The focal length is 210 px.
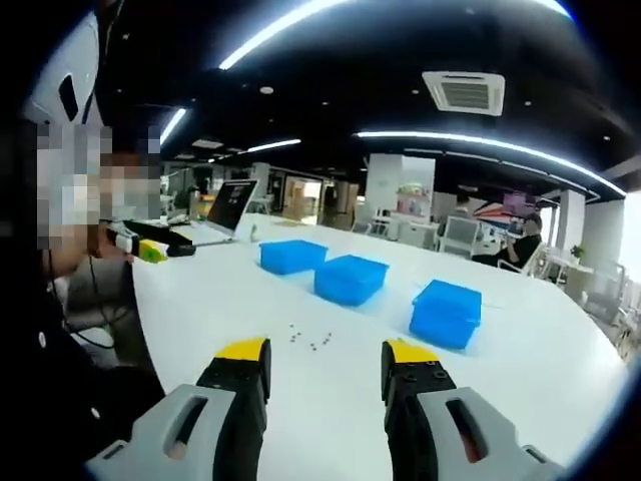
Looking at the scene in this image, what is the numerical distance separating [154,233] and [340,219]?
402.0 cm

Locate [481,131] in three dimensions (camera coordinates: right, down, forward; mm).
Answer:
(2377, -1697, 2216)

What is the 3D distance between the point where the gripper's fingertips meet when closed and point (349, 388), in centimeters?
12.7

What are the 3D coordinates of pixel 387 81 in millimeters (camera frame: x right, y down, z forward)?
(740, -1911, 1881)

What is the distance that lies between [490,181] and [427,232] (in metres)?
2.23

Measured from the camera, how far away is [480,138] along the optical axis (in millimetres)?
2375

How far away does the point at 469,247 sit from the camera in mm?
2202

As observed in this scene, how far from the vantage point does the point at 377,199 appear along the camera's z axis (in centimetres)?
412.4

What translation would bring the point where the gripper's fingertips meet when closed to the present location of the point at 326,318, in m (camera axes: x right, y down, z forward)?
(-0.008, 0.071, 0.217)

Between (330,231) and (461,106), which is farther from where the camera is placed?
(461,106)

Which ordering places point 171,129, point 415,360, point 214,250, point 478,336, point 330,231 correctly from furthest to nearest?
point 171,129 → point 330,231 → point 214,250 → point 478,336 → point 415,360

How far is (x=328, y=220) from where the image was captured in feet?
14.07

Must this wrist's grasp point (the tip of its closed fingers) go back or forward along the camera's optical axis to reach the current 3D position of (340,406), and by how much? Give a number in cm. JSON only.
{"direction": "forward", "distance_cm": 4.2}

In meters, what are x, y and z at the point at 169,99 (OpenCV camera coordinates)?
(-2.631, -2.454, 2.235)

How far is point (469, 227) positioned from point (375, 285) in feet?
7.91

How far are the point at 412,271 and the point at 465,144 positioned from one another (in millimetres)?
3741

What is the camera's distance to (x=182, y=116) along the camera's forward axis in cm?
291.7

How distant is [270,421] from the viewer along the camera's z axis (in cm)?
14.0

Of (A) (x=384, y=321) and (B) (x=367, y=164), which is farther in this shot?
(B) (x=367, y=164)

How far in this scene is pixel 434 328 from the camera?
0.28m

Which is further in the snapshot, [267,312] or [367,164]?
[367,164]

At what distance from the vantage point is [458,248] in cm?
228.1

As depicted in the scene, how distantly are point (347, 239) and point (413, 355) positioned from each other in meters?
0.99

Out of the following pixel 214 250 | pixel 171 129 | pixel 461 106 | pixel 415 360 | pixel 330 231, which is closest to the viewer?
pixel 415 360

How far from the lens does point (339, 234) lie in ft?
3.85

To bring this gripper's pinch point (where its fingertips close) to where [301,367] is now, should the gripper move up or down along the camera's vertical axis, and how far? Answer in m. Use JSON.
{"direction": "down", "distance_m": 0.093}

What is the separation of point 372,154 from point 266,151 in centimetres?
228.2
